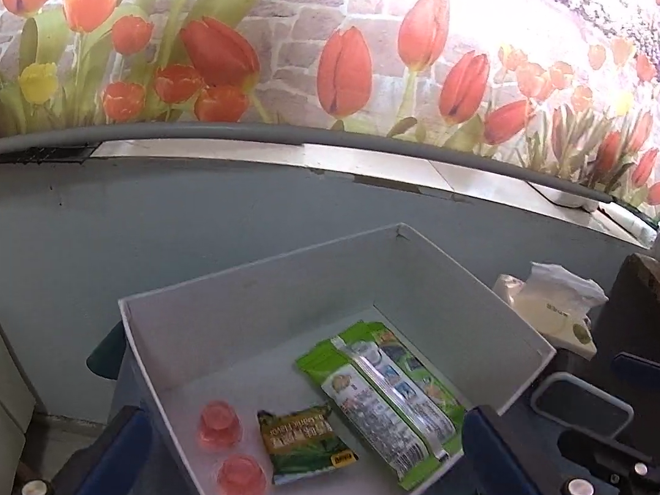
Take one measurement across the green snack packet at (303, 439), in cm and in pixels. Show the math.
Real size ≈ 5.7 cm
Opposite edges: (265, 448), (334, 432)
Apparent size = sqrt((334 - 265)^2 + (448 - 432)^2) = 71 px
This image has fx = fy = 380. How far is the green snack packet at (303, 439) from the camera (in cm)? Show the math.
Depth = focal length * real size / apparent size = 380 * 5.7 / 71 = 30.5 cm
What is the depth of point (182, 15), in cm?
26.9
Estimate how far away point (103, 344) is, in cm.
50.3
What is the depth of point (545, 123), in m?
0.402
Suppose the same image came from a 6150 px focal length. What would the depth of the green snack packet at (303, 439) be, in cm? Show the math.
Depth = focal length * real size / apparent size = 6150 * 5.7 / 71 = 493.7 cm
